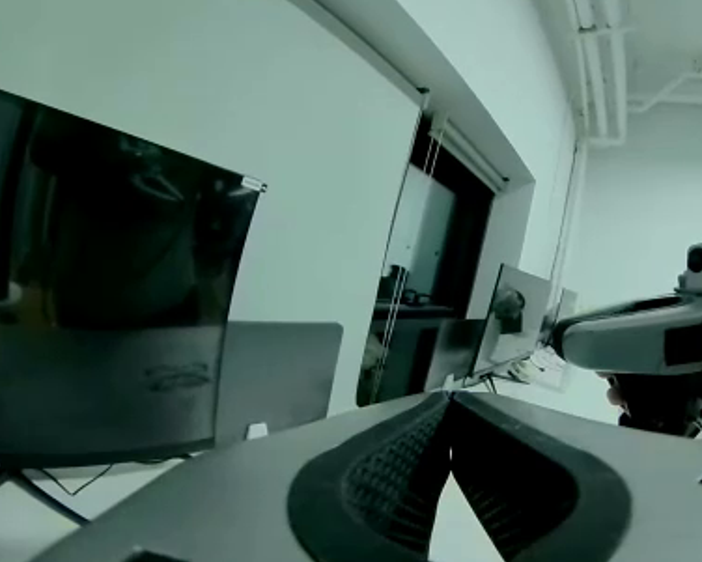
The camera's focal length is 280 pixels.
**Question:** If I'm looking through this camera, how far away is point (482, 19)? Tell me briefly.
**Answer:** 0.77 metres from the camera.

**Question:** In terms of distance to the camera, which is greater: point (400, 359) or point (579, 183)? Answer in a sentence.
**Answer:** Point (579, 183) is the farther one.

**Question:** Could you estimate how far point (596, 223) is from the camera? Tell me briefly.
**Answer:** 2.07 metres from the camera.

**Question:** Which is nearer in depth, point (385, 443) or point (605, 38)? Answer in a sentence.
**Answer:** The closer one is point (385, 443).

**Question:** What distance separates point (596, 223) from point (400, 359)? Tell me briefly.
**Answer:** 2.52 metres

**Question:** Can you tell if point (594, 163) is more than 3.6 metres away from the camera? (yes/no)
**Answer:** no

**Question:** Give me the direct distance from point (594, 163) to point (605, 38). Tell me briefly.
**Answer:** About 1.45 metres apart.

